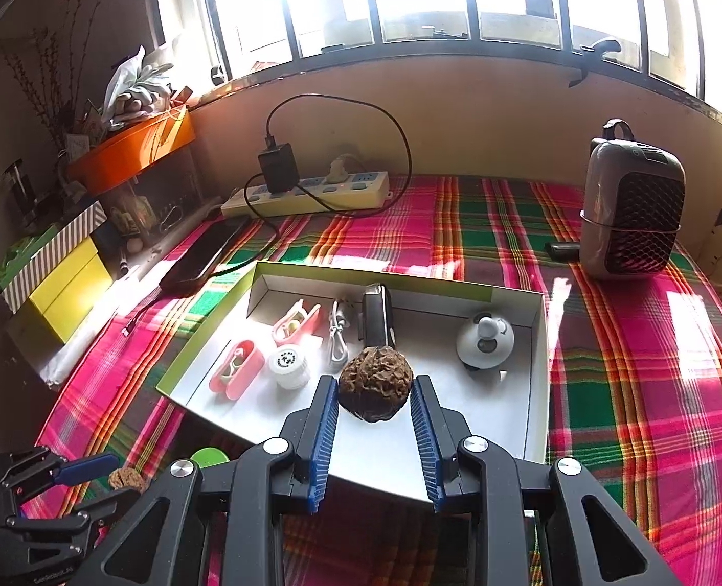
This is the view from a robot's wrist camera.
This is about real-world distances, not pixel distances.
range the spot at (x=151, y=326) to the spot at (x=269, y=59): 540 millimetres
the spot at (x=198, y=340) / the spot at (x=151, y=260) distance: 324 millimetres
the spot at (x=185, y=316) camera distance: 295 millimetres
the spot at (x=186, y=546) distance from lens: 42 millimetres
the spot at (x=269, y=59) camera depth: 481 millimetres
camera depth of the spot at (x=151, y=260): 437 millimetres
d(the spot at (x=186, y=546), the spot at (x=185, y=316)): 295 millimetres
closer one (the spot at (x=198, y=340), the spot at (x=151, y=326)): the spot at (x=198, y=340)
